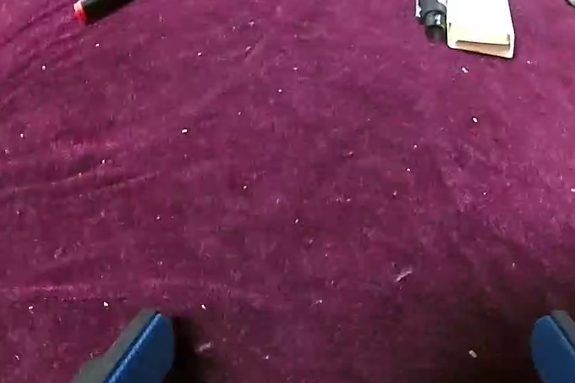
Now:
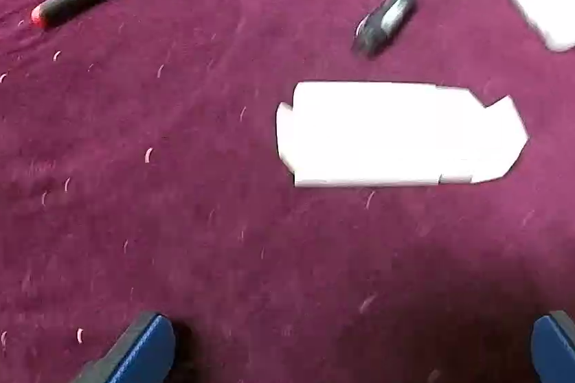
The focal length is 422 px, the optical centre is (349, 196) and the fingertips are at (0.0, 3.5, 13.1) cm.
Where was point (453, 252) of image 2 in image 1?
[492, 224]
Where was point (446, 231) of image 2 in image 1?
[485, 203]
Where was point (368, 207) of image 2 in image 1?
[406, 177]
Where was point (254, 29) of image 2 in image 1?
[292, 14]
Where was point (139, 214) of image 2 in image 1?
[174, 187]
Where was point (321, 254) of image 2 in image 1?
[355, 222]
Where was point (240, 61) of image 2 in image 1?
[278, 44]
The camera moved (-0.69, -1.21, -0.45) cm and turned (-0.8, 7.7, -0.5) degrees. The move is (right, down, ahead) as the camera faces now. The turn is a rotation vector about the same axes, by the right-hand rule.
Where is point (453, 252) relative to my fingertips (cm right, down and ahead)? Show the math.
Match in image 1: (492, 224)
Lens distortion: small
Without the rotation = (492, 224) rotated by (0.8, -7.7, 0.5) degrees = (431, 218)
Parallax in y = 218 - 252 = -34 px
Pixels from centre = 218 - 196 = 22 px
Depth = (focal length * move down - pixels from centre * move ahead) / parallax = (422 * (-1.21) - 22 * (-0.45)) / (-34) = (-510.62 - (-9.9)) / (-34) = -500.72 / (-34) = 14.7 cm
Right of the camera = (x - centre x) * depth / focal length = (453 - 349) * 14.7 / 422 = 3.6 cm
Down from the camera = (y - centre y) * depth / focal length = (252 - 196) * 14.7 / 422 = 2.0 cm
Offset = (right, down, depth) - fingertips = (3.6, 2.0, 14.7) - (0.0, 3.5, 13.1) = (3.6, -1.5, 1.6) cm
Between the fingers? no
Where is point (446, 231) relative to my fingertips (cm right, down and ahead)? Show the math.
Match in image 1: (485, 203)
Lens distortion: small
Without the rotation = (485, 203) rotated by (0.8, -7.7, 0.5) degrees = (425, 198)
Parallax in y = 198 - 231 = -33 px
Pixels from centre = 198 - 196 = 2 px
Depth = (focal length * move down - pixels from centre * move ahead) / parallax = (422 * (-1.21) - 2 * (-0.45)) / (-33) = (-510.62 - (-0.9)) / (-33) = -509.72 / (-33) = 15.4 cm
Right of the camera = (x - centre x) * depth / focal length = (446 - 349) * 15.4 / 422 = 3.5 cm
Down from the camera = (y - centre y) * depth / focal length = (231 - 196) * 15.4 / 422 = 1.3 cm
Offset = (right, down, depth) - fingertips = (3.5, 1.3, 15.4) - (0.0, 3.5, 13.1) = (3.5, -2.2, 2.3) cm
Between the fingers? no
